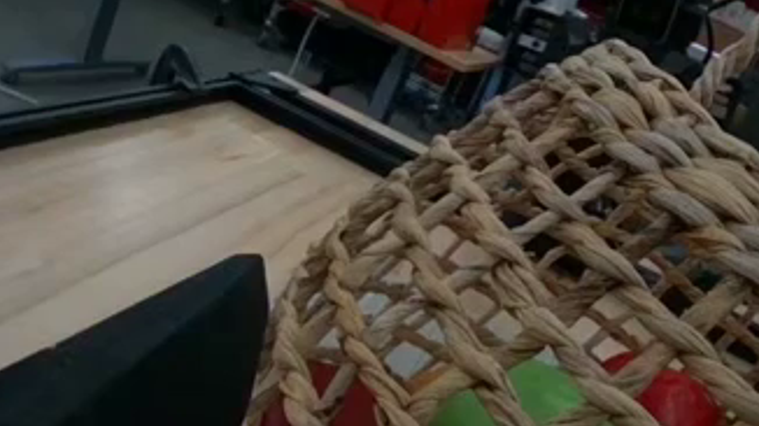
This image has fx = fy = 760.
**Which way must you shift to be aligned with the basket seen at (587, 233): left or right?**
Confirmed: right.

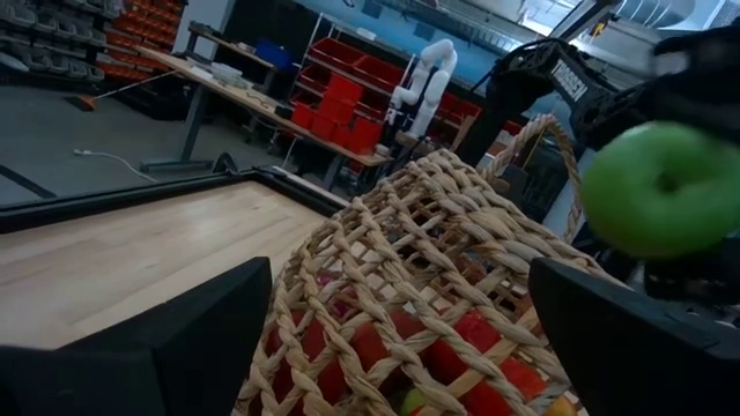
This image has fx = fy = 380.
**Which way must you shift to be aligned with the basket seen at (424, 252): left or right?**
Confirmed: right.

